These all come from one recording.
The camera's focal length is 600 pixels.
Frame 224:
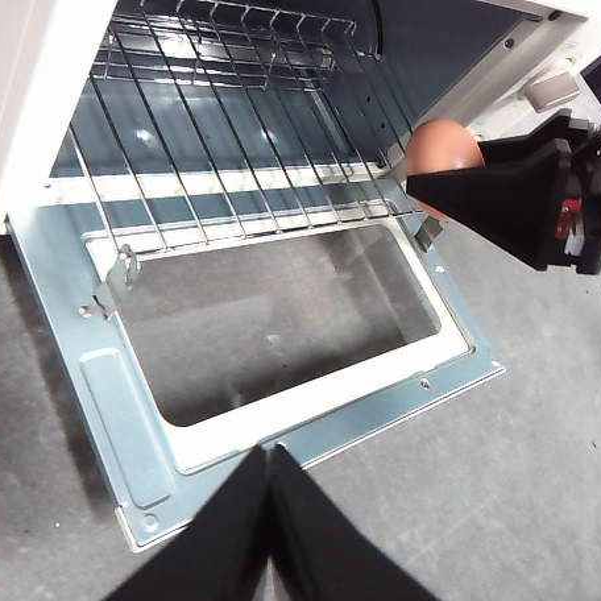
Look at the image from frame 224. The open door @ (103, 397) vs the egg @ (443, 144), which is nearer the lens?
The open door

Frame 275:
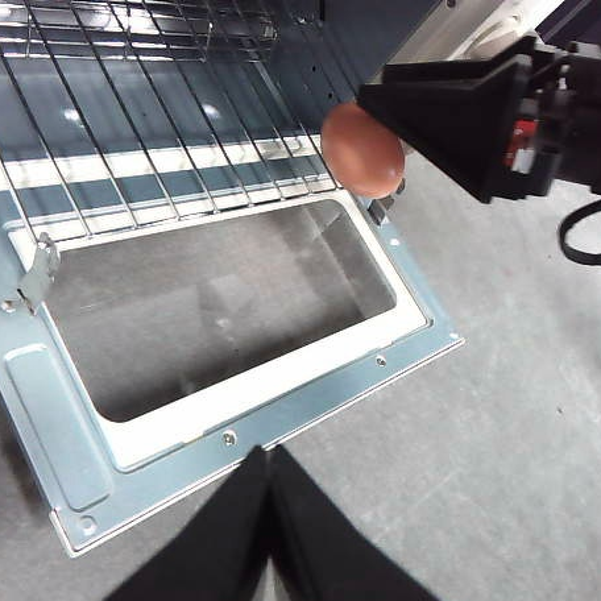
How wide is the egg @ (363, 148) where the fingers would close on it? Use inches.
~1.5 inches

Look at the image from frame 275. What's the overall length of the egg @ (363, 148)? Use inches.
~2.2 inches

